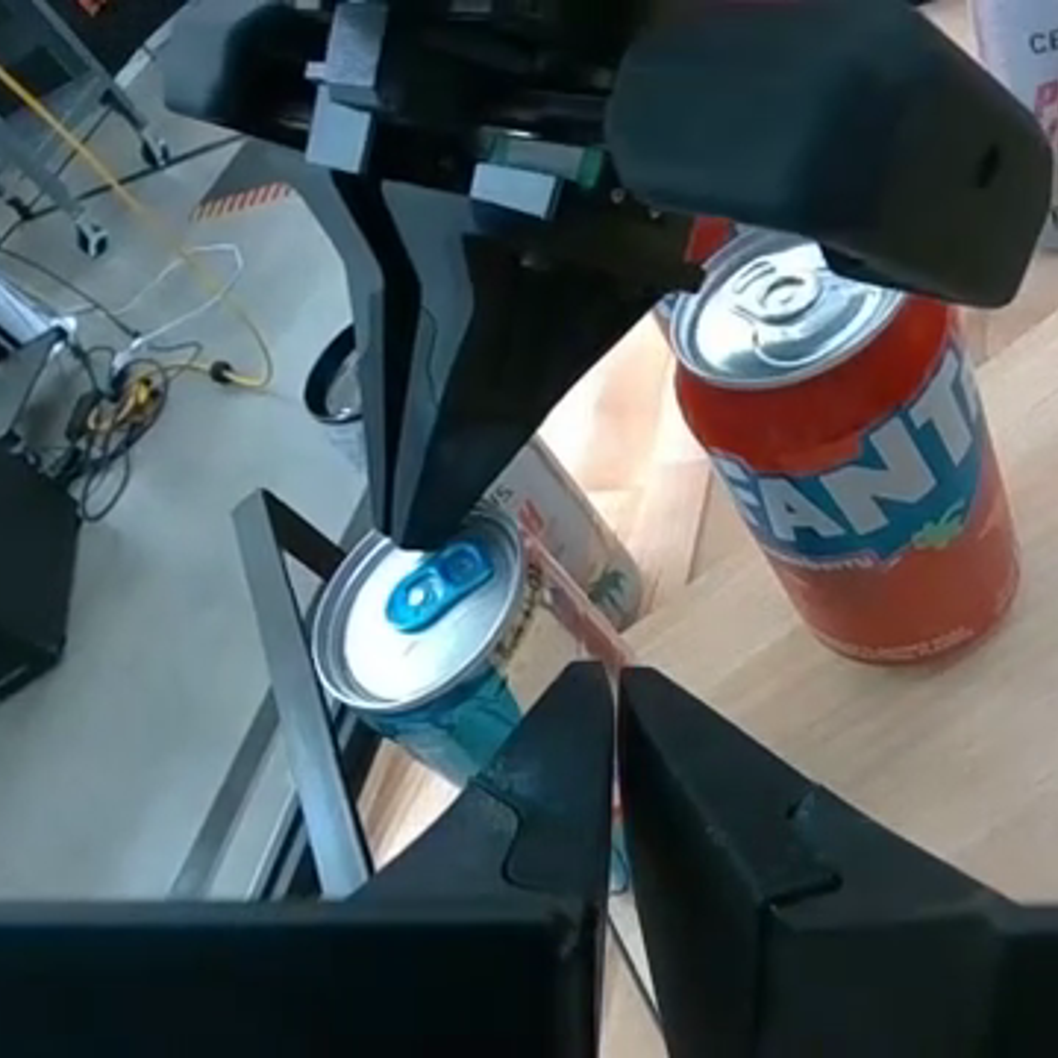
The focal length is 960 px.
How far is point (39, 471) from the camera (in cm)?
255.8
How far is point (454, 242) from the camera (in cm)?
16.0
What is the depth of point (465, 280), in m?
0.164
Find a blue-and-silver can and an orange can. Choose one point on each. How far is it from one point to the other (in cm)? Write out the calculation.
Blue-and-silver can: at (454, 627), depth ~ 18.6 cm
Orange can: at (827, 395), depth ~ 19.6 cm
Gap in the image plane ~ 8.9 cm
Depth gap = 19.6 - 18.6 = 1.0 cm
Straight-line distance = sqrt(gap in the image plane**2 + depth gap**2) = sqrt(8.9**2 + 1.0**2) = 9.0 cm
